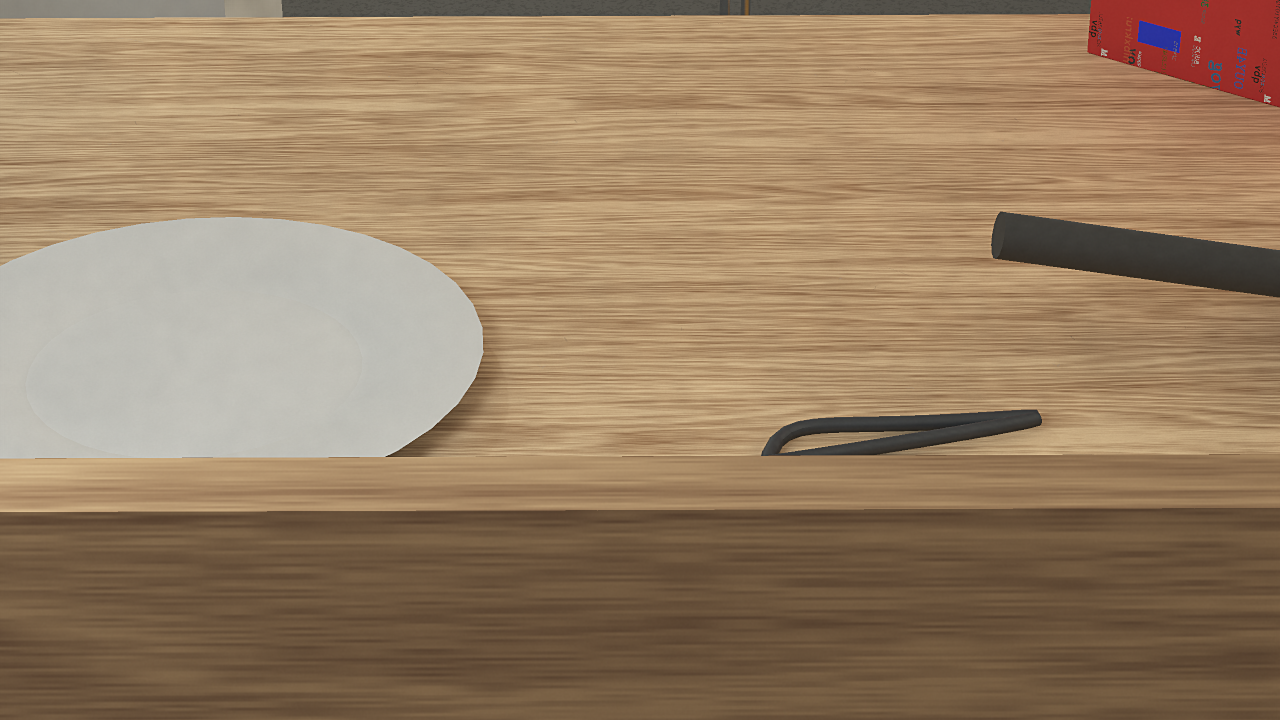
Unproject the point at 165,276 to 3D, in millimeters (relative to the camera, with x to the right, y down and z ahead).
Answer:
(-229, -40, 1409)

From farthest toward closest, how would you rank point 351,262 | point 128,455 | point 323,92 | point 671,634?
point 323,92
point 351,262
point 128,455
point 671,634

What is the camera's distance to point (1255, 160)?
5.017 ft

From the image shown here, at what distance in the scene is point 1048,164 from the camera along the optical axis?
152.6cm

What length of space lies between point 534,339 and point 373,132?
0.798 ft

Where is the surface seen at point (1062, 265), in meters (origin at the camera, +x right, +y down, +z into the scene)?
(0.191, -0.043, 1.318)

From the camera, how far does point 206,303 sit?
4.568 ft

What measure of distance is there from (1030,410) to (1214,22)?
38.2cm

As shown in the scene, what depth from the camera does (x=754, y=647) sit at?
0.592m

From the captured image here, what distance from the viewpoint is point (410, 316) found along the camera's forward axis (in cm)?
136.6

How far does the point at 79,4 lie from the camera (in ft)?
8.509

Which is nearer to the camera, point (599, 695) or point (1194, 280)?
point (599, 695)

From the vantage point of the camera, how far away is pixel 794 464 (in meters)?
0.589

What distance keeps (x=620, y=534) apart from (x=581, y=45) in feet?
3.623

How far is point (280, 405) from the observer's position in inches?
51.58

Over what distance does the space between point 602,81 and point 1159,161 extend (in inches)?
12.22

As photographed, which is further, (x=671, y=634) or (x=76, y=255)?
(x=76, y=255)
